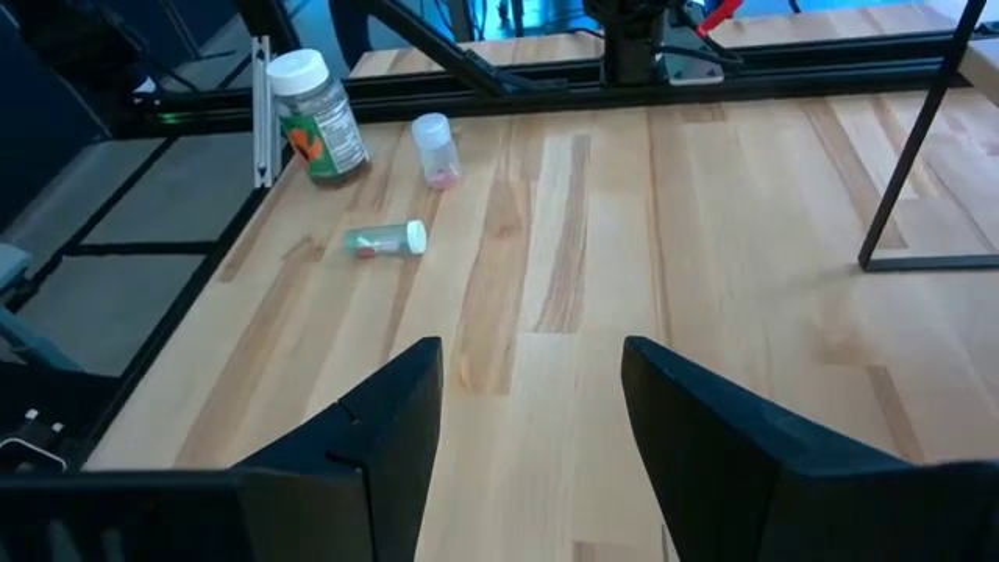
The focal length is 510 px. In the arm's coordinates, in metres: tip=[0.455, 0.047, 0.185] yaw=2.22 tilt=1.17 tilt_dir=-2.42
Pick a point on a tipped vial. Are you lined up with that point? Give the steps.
Tipped vial: pixel (387, 239)
Spot straight below the gripper: below the picture
Error right in the picture ≈ -0.124 m
Error up in the picture ≈ 0.250 m
Picture right, in the arm's axes = (cos(yaw), sin(yaw)) = (cos(2.22), sin(2.22)) = (-0.605, 0.797)
Picture up, in the arm's axes = (-sin(yaw), cos(yaw)) = (-0.797, -0.605)
Move = error right × picture right + error up × picture up = -0.124 × (-0.605, 0.797) + 0.250 × (-0.797, -0.605) = (-0.124, -0.250) m
Target = tip + move = (0.455, 0.047) + (-0.124, -0.250) = (0.331, -0.203) m
Length of the move = √((-0.124)² + (-0.250)²) = 0.279 m
Lined up (within 0.02 m)? 0.279 ≥ 0.02, so no
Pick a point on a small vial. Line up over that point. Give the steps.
Small vial: pixel (434, 152)
Spot straight below the gripper: below the picture
Error right in the picture ≈ -0.086 m
Error up in the picture ≈ 0.325 m
Picture right, in the arm's axes = (cos(yaw), sin(yaw)) = (cos(2.22), sin(2.22)) = (-0.605, 0.797)
Picture up, in the arm's axes = (-sin(yaw), cos(yaw)) = (-0.797, -0.605)
Move = error right × picture right + error up × picture up = -0.086 × (-0.605, 0.797) + 0.325 × (-0.797, -0.605) = (-0.207, -0.265) m
Target = tip + move = (0.455, 0.047) + (-0.207, -0.265) = (0.248, -0.218) m
Length of the move = √((-0.207)² + (-0.265)²) = 0.336 m
Already lined up (within 0.02 m)? 0.336 ≥ 0.02, so no
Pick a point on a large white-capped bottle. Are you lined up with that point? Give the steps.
Large white-capped bottle: pixel (314, 116)
Spot straight below the gripper: below the picture
Error right in the picture ≈ -0.184 m
Error up in the picture ≈ 0.346 m
Picture right, in the arm's axes = (cos(yaw), sin(yaw)) = (cos(2.22), sin(2.22)) = (-0.605, 0.797)
Picture up, in the arm's axes = (-sin(yaw), cos(yaw)) = (-0.797, -0.605)
Move = error right × picture right + error up × picture up = -0.184 × (-0.605, 0.797) + 0.346 × (-0.797, -0.605) = (-0.164, -0.356) m
Target = tip + move = (0.455, 0.047) + (-0.164, -0.356) = (0.291, -0.309) m
Length of the move = √((-0.164)² + (-0.356)²) = 0.392 m
Lined up (within 0.02 m)? 0.392 ≥ 0.02, so no
